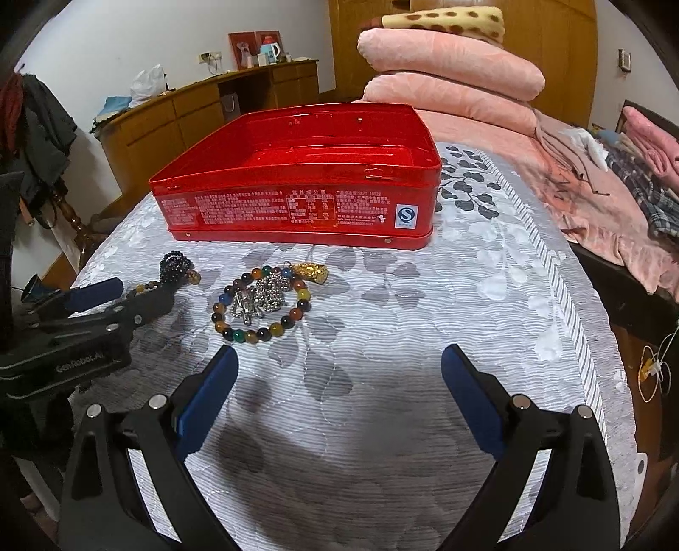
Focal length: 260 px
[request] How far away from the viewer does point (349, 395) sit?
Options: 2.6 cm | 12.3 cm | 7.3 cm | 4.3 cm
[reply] 12.3 cm
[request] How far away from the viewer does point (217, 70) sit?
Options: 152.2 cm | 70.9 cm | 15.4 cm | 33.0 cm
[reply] 152.2 cm
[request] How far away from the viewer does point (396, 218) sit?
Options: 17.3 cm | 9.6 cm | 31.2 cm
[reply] 17.3 cm
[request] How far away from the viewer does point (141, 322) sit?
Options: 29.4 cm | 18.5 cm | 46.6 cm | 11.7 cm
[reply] 11.7 cm
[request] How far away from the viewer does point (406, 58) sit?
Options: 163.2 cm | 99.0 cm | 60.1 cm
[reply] 60.1 cm
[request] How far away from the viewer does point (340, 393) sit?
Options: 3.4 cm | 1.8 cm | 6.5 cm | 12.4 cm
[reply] 12.4 cm
